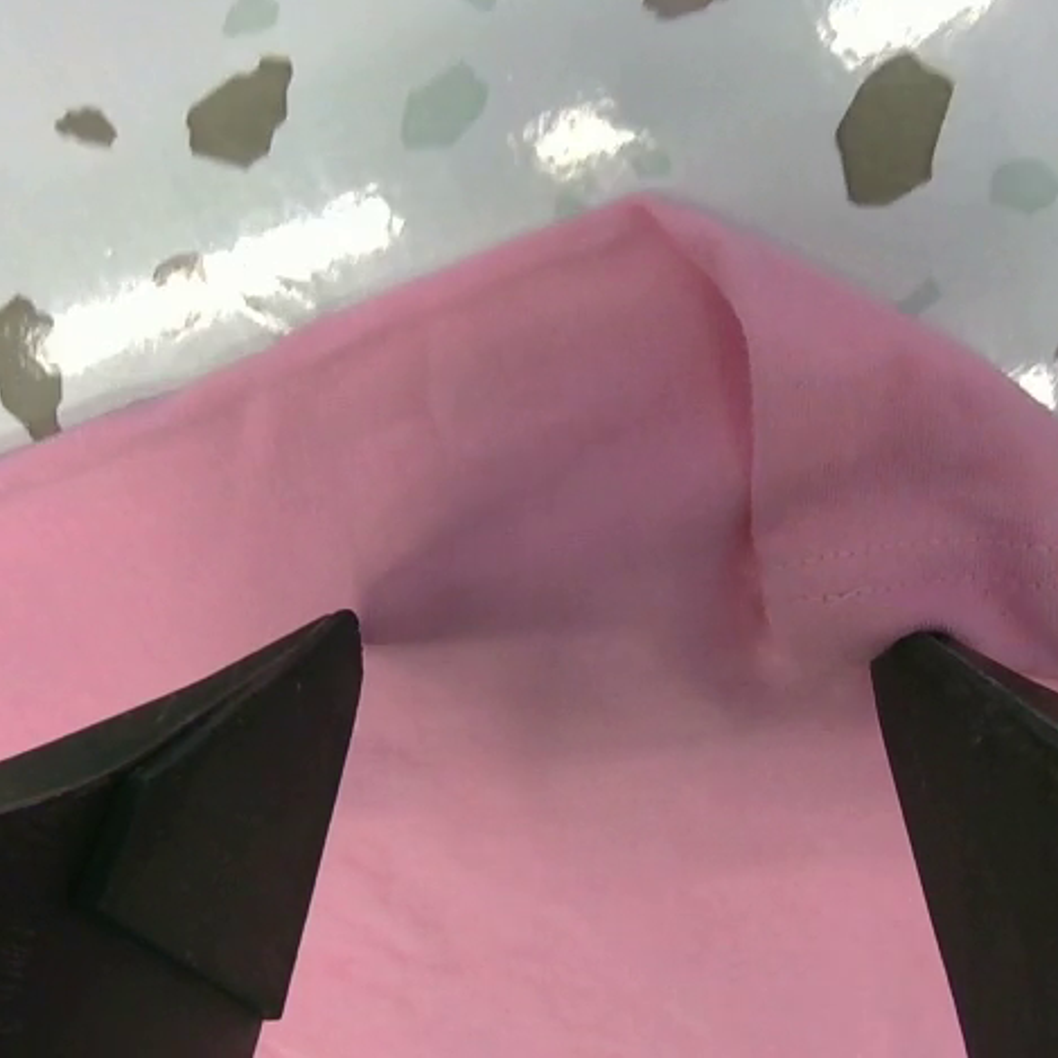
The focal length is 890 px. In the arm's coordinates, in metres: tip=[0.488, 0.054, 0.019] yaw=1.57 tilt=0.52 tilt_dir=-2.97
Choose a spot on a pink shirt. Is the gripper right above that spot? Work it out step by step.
Pink shirt: at (628, 765)
Going straight down, the gripper lands at: (614, 634)
Gap right in the picture: about 0.002 m
Gap up in the picture: about -0.028 m
Picture right, in the arm's axes = (cos(yaw), sin(yaw)) = (cos(1.57), sin(1.57)) = (0.001, 1.000)
Picture up, in the arm's axes = (-sin(yaw), cos(yaw)) = (-1.000, 0.001)
Move = gap right * picture right + gap up * picture up = 0.002 * (0.001, 1.000) + (-0.028) * (-1.000, 0.001) = (0.028, 0.002) m
Target = tip + move = (0.488, 0.054) + (0.028, 0.002) = (0.516, 0.056) m
Distance to move = sqrt(0.028^2 + 0.002^2) = 0.028 m
Lined up (within 0.02 m)? 0.028 >= 0.02, so no
